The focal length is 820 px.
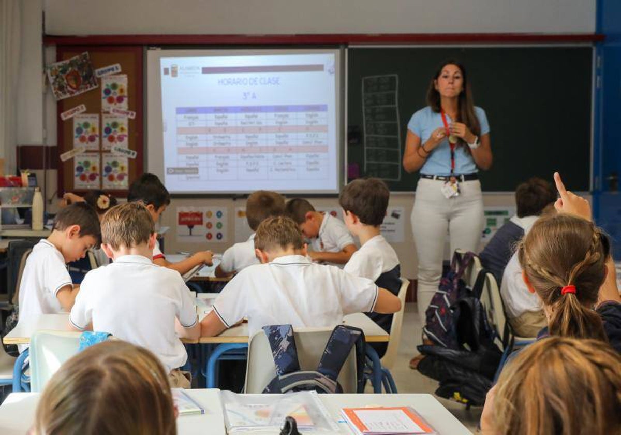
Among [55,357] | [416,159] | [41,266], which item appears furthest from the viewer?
[416,159]

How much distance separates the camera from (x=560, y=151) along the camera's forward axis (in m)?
6.91

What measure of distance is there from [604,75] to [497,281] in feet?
10.9

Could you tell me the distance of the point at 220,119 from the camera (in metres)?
6.87

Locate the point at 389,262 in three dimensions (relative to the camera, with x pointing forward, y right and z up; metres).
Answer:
(3.70, 0.36, -0.20)

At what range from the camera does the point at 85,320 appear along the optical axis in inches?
109

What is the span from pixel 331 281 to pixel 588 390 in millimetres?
1897

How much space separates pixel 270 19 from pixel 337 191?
154 centimetres

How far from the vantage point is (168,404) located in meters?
1.11

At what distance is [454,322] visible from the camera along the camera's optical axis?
388 centimetres

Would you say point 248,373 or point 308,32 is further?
point 308,32

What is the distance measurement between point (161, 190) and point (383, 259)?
5.09ft

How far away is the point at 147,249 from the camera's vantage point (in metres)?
2.98

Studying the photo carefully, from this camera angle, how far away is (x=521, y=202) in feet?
14.1

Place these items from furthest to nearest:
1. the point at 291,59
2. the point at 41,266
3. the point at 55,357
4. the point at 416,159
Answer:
the point at 291,59, the point at 416,159, the point at 41,266, the point at 55,357

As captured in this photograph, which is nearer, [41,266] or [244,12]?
[41,266]

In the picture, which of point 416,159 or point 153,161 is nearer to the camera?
point 416,159

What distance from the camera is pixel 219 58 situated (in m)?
6.80

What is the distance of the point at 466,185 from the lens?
17.3ft

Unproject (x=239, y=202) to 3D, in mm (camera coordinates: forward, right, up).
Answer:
(6906, -598, 124)

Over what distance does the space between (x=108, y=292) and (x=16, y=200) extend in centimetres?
317

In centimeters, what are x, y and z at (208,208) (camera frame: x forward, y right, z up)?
(691, -86, 8)

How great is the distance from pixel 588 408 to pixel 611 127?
6.16 meters
